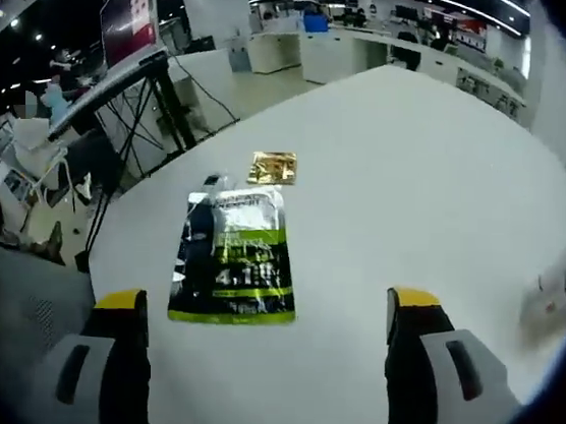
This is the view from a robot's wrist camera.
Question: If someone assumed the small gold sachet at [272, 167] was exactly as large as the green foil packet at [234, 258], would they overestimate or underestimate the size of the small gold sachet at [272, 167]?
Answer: overestimate

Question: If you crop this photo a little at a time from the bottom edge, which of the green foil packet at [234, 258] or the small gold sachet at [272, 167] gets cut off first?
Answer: the green foil packet

